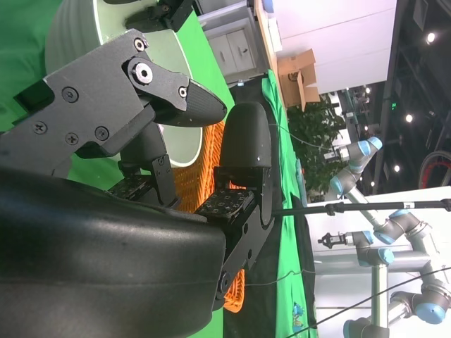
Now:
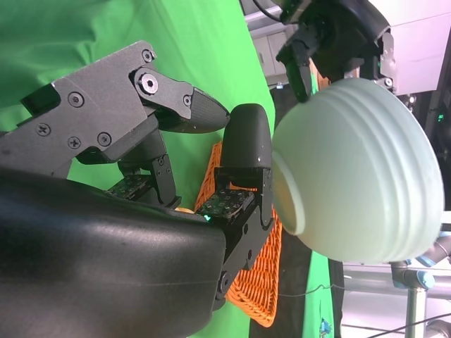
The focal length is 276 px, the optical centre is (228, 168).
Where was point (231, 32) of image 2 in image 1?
[185, 33]
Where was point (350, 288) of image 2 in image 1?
[321, 272]
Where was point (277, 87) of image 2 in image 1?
[239, 85]
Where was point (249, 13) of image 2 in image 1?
[207, 12]
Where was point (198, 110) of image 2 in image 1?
moved
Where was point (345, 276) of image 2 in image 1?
[316, 261]
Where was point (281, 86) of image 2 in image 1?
[242, 84]
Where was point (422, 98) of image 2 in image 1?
[377, 89]
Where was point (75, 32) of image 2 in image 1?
[17, 40]
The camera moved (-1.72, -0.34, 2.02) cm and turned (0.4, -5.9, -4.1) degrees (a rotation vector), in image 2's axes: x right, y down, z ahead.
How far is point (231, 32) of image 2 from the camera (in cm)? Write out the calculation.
In image 1: (185, 33)
Lens distortion: small
With the camera's turn undone = (185, 33) rotated by (-0.4, 5.9, 4.1) degrees = (223, 35)
Shift in x = 223 − 231 = -8 px, too small to triangulate
Depth by eye ≈ 59.6 cm
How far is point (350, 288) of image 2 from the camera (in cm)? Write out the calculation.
In image 1: (321, 272)
Lens distortion: small
With the camera's turn undone = (321, 272) rotated by (-0.4, 5.9, 4.1) degrees = (346, 286)
Shift in x = 346 − 350 = -4 px, too small to triangulate
Depth by eye ≈ 147.4 cm
